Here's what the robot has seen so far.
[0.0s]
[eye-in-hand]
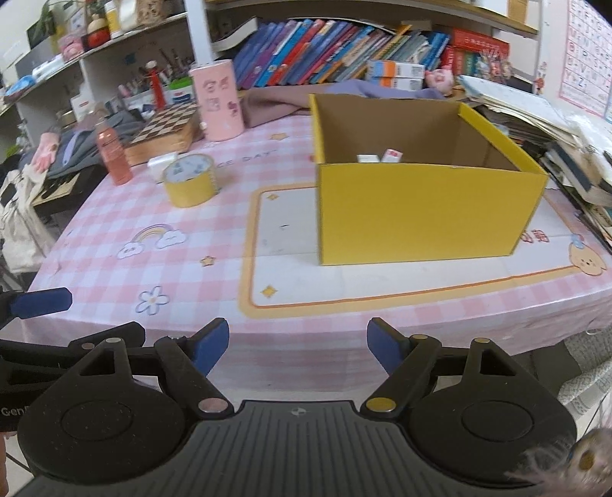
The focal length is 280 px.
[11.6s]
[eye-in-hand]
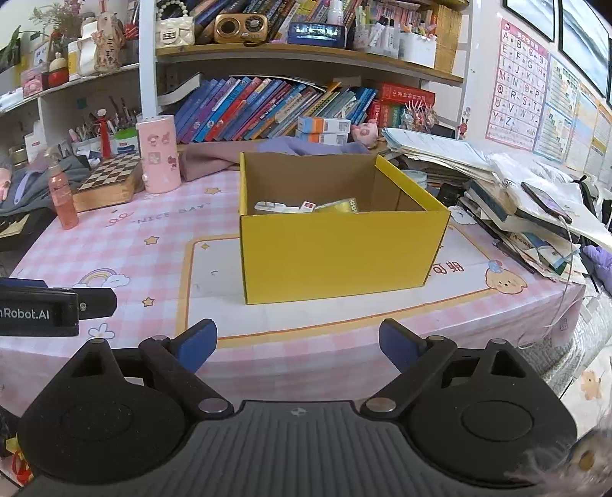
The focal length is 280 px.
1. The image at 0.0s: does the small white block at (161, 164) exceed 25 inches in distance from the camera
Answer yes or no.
No.
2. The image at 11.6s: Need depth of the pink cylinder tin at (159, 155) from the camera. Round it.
Estimated at 21 inches.
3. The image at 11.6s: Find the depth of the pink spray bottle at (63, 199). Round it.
It's roughly 16 inches from the lens.
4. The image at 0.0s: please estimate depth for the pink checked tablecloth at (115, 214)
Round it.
16 inches from the camera.
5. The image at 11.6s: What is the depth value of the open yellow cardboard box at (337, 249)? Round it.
Somewhere near 12 inches.
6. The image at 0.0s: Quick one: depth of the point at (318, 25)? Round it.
Maybe 22 inches.
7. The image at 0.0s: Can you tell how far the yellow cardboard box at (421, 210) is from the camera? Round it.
It's 9 inches away.
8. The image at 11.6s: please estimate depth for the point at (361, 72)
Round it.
Around 32 inches.
